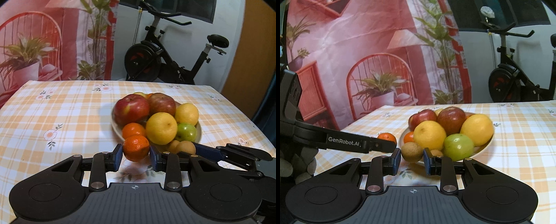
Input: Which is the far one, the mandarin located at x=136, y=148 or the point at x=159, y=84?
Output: the point at x=159, y=84
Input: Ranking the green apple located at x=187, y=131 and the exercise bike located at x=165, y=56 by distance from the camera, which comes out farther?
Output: The farther one is the exercise bike.
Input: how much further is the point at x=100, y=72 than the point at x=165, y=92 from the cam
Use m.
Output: The gap is 0.482 meters.
